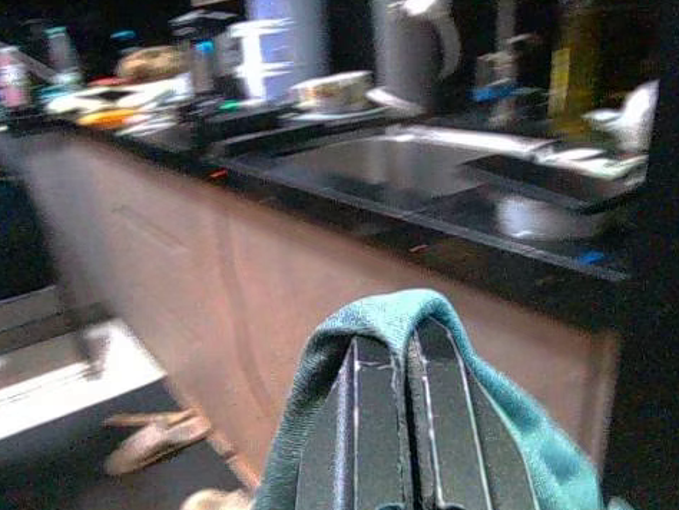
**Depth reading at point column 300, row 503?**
Around 71 mm.

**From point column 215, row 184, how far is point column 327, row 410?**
My estimate is 888 mm.

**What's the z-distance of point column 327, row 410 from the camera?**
It's 83 mm away.

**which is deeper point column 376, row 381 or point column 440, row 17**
Point column 440, row 17, by depth.

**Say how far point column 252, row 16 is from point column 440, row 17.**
The distance is about 559 mm.

